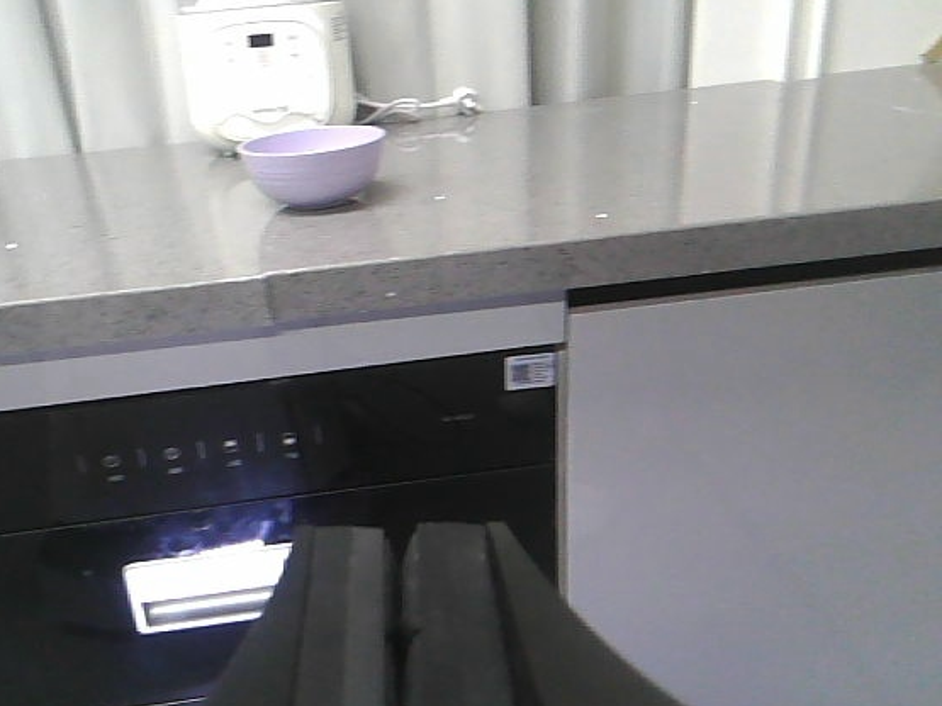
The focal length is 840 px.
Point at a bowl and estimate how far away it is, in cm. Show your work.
Location: (314, 168)
Endpoints: (246, 167), (377, 167)
Apparent size = 377 - 246 = 131 px
True size ≈ 11.5 cm
Depth = focal length · true size / apparent size = 840 · 11.5 / 131 = 73.7 cm
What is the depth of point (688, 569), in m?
0.76
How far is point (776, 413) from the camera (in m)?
0.70
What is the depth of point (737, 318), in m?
0.67
